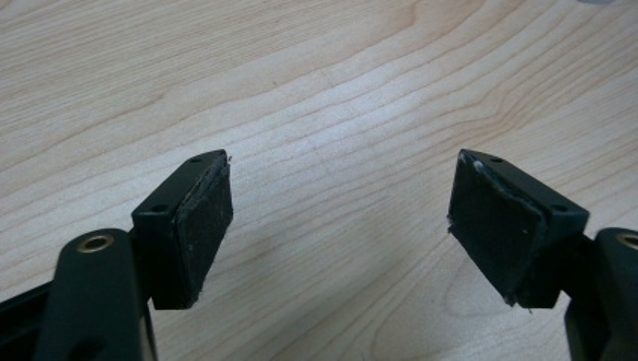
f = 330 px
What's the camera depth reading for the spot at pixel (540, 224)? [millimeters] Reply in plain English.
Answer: Roughly 68 mm from the viewpoint.
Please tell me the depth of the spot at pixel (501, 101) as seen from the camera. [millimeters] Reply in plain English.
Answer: Its depth is about 148 mm.
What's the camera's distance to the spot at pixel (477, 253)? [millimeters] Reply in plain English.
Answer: 90 mm or so.
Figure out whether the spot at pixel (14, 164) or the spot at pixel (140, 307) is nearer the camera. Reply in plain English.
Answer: The spot at pixel (140, 307) is nearer.
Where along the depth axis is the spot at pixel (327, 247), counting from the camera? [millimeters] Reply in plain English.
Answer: About 119 mm from the camera.
